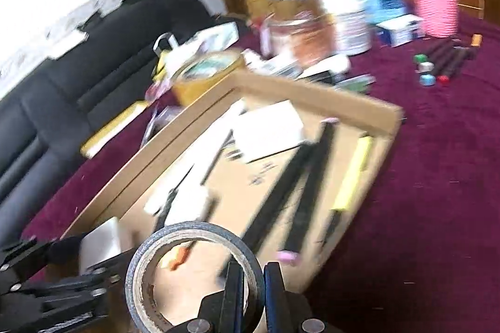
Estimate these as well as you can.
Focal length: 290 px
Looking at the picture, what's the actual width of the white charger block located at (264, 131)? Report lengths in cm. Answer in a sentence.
The estimated width of the white charger block located at (264, 131) is 6.3 centimeters.
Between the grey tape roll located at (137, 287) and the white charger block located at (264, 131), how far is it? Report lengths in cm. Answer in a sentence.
As the crow flies, the white charger block located at (264, 131) to the grey tape roll located at (137, 287) is 18.4 centimeters.
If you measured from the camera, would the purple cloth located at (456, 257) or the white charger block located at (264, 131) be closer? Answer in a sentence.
Of the purple cloth located at (456, 257) and the white charger block located at (264, 131), nearest the camera position is the purple cloth.
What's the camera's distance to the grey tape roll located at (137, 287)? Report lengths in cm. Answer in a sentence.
Relative to the camera, the grey tape roll located at (137, 287) sits at a depth of 10.2 centimeters.
